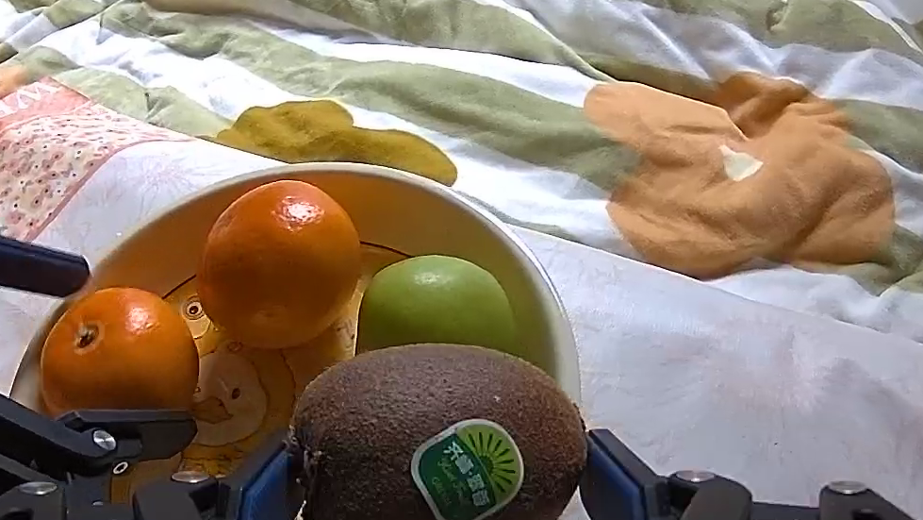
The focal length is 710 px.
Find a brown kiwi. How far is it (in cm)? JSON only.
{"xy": [414, 494], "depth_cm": 11.1}
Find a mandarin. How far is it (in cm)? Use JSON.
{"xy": [283, 260], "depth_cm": 22.5}
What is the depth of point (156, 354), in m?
0.21
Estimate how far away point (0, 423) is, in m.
0.14
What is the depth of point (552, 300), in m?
0.22
